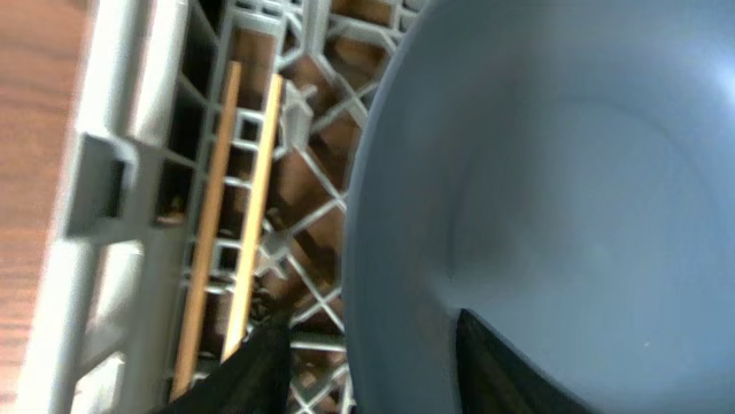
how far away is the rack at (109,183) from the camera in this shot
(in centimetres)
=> Close to 11.6 centimetres.
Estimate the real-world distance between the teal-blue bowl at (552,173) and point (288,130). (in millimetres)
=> My estimate is 128 millimetres.
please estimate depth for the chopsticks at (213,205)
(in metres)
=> Maybe 0.187 metres.
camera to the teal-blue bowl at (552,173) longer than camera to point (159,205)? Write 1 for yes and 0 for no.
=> 0
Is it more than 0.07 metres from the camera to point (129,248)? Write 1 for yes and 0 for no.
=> 1
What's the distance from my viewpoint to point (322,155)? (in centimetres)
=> The camera is 21.5 centimetres from point (322,155).
